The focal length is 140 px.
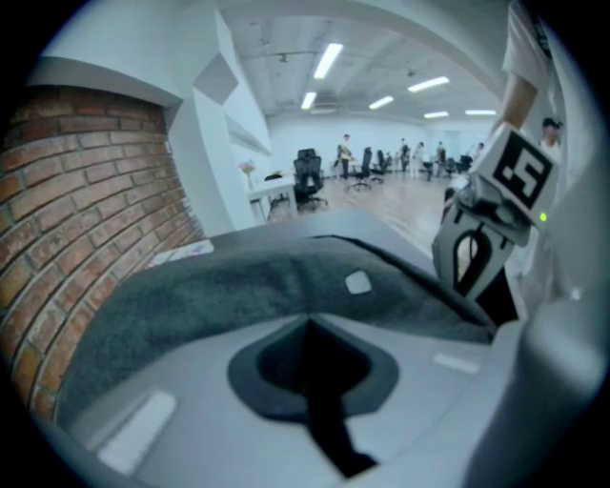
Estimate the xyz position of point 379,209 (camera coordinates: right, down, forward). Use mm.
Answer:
(1302, -627, 2310)

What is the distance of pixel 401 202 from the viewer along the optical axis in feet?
8.04

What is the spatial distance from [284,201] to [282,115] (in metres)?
2.98

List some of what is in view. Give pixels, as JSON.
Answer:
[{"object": "fabric", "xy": [238, 281]}]

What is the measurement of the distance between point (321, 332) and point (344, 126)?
5599 mm

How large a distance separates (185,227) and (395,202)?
3094 mm

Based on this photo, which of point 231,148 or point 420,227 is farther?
point 420,227

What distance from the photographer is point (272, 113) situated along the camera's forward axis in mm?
3450

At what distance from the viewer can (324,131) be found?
3.87 metres

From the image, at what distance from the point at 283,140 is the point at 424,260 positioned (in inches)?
197.70

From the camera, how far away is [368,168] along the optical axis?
332.0 centimetres

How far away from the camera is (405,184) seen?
3.42 meters

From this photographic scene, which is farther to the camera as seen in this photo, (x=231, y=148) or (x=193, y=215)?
(x=231, y=148)

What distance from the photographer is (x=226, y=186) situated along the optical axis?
2.322ft

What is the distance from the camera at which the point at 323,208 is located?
265.3 centimetres

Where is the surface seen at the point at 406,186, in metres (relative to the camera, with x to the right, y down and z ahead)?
(2.744, -1.595, 3.264)

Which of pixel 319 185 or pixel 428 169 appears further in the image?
pixel 428 169

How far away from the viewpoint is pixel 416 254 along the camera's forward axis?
26.8 cm
